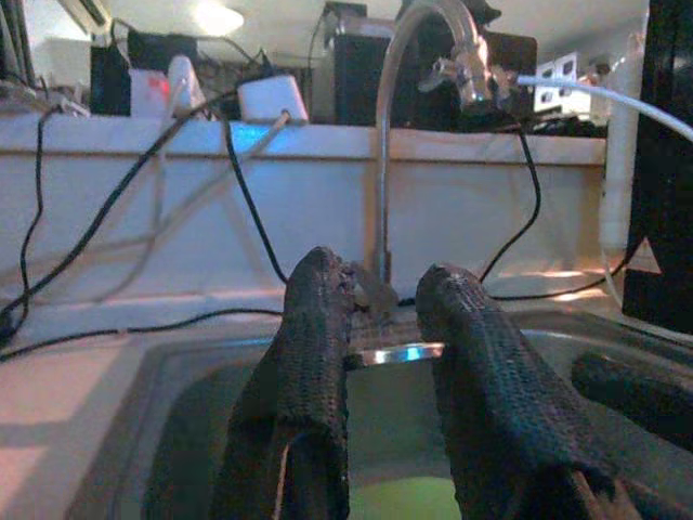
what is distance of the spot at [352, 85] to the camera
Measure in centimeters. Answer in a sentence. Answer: That's 62.3 cm.
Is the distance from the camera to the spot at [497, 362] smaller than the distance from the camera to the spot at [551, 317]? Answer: yep
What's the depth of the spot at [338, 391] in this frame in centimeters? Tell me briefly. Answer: About 6.3 cm.
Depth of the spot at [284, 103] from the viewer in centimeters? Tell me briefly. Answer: Depth: 47.7 cm.
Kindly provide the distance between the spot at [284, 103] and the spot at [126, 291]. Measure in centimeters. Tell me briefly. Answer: ~27.6 cm
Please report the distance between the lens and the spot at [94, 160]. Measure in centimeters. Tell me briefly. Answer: About 44.8 cm from the camera.
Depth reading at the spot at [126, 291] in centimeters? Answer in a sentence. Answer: It's about 49.5 cm away.
